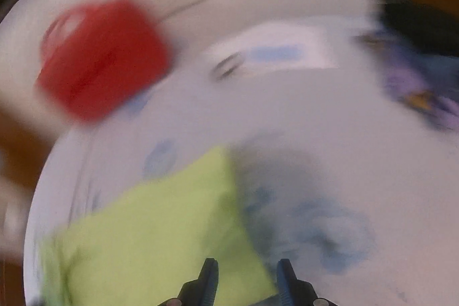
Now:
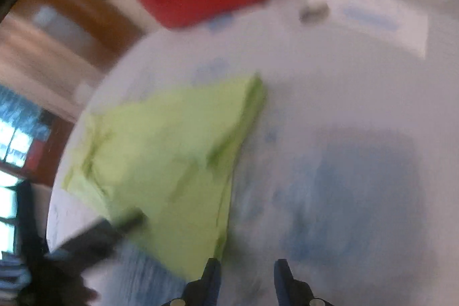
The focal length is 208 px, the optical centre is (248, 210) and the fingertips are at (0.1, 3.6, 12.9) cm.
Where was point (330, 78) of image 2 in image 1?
[279, 120]
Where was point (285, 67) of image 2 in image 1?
[235, 125]
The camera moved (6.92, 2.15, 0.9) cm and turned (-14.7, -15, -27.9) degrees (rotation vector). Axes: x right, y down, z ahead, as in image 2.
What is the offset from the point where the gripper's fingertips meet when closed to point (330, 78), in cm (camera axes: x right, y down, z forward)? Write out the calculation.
Match in image 1: (279, 120)
Lens distortion: too large to triangulate
Estimated depth: about 17.8 cm
Right of the camera: about 8.9 cm
Down from the camera: about -14.4 cm
From the fingertips = (right, down, depth) - fingertips = (8.9, -14.4, 17.8) - (0.1, 3.6, 12.9) = (8.8, -18.0, 4.9) cm
Between the fingers? no
